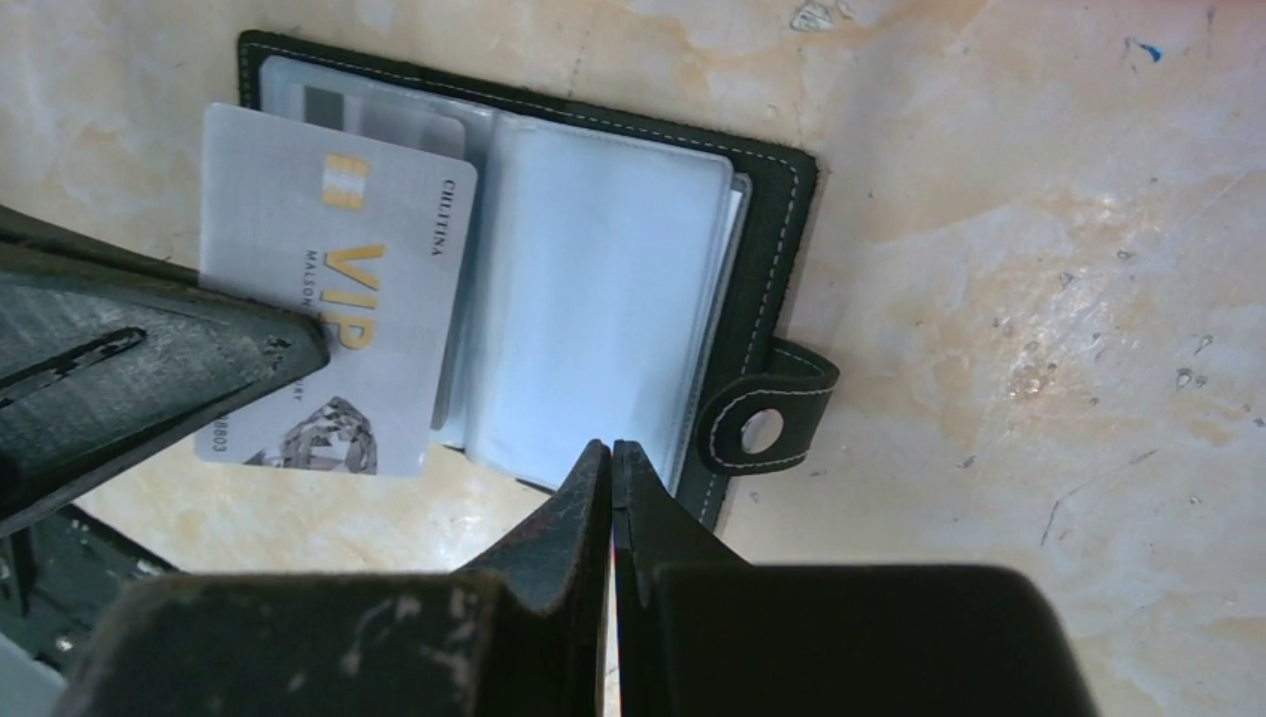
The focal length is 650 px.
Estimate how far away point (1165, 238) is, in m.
0.118
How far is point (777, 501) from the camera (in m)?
0.165
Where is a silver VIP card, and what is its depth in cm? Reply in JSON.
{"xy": [336, 209], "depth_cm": 14.4}
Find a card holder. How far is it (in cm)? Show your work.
Location: (560, 305)
Endpoints: (482, 460), (562, 100)
Apparent size = √((562 − 482)² + (460 − 100)²) = 369 px
Real size ≈ 9.9 cm
Depth = focal length × real size ÷ apparent size = 650 × 9.9 ÷ 369 = 17.4 cm
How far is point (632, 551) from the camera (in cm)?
8.4
